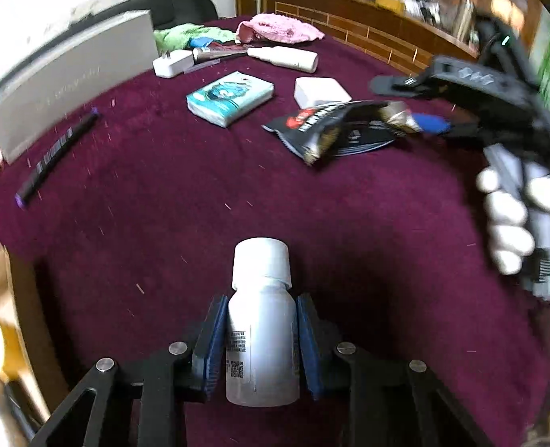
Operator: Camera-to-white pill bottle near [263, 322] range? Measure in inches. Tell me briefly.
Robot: The camera is 3.7in from the white pill bottle near [263, 322].
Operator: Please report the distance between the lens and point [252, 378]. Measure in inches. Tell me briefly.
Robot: Its depth is about 3.2in.
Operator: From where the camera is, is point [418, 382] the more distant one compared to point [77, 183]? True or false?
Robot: false
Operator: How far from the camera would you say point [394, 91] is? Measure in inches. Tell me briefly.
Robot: It's 6.0in away.
